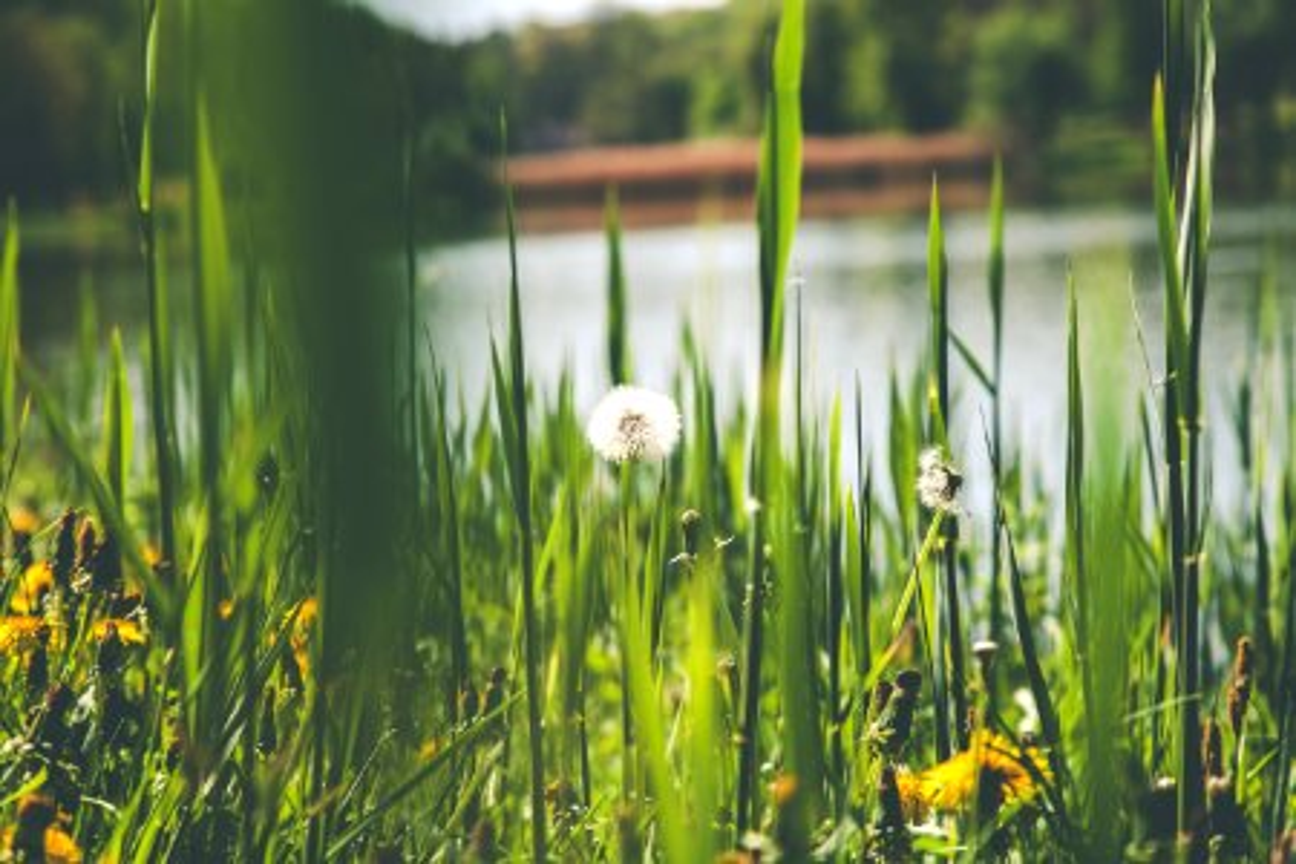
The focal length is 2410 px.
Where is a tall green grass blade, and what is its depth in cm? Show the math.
Location: (617, 295)
Edges: (612, 188), (620, 381)
Span in the image = √((620 - 612)² + (381 - 188)²) = 193 px
Real span ≈ 10.8 cm
Distance = focal length × real span / span in the image = 2410 × 10.8 / 193 = 134.9 cm
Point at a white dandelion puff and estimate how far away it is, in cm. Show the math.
Location: (635, 424)
Edges: (586, 430), (678, 421)
Span in the image = √((678 - 586)² + (430 - 421)²) = 92 px
Real span ≈ 3.8 cm
Distance = focal length × real span / span in the image = 2410 × 3.8 / 92 = 99.5 cm
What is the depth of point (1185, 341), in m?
0.851
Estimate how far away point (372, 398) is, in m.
0.530
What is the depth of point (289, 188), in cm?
52.3
